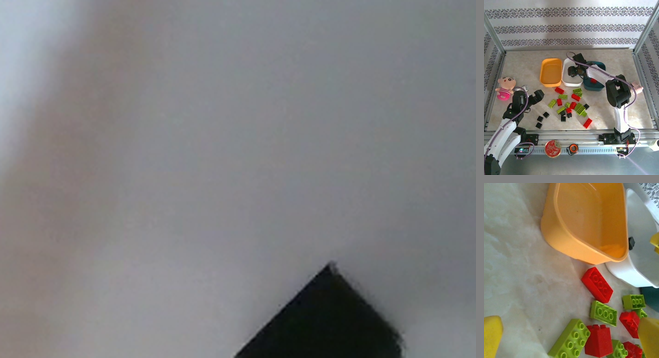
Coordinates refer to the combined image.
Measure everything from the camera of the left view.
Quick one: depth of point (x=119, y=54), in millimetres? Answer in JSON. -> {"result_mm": 183}
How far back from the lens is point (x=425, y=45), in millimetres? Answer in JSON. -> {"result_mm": 172}
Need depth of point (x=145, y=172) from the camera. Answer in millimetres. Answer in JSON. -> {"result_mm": 181}
